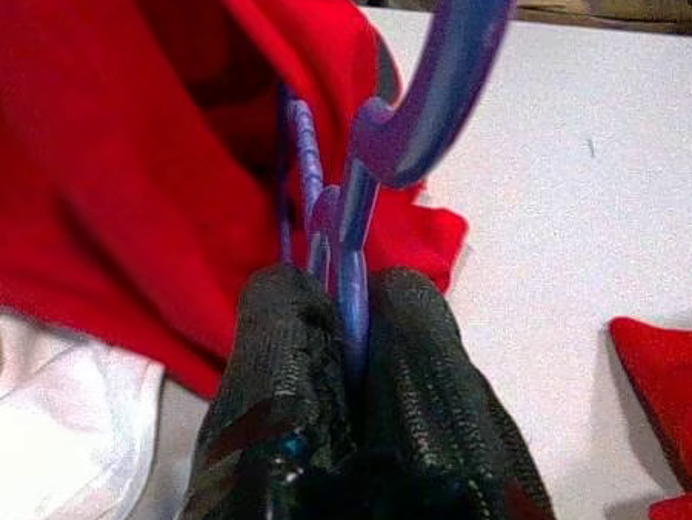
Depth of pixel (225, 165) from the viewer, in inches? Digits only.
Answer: 8.0
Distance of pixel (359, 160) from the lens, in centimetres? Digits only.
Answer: 7.0
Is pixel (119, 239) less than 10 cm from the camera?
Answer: No
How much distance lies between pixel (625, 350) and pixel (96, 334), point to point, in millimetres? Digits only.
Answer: 210
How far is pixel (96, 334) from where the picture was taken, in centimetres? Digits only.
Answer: 22.5
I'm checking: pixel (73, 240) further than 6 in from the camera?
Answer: Yes
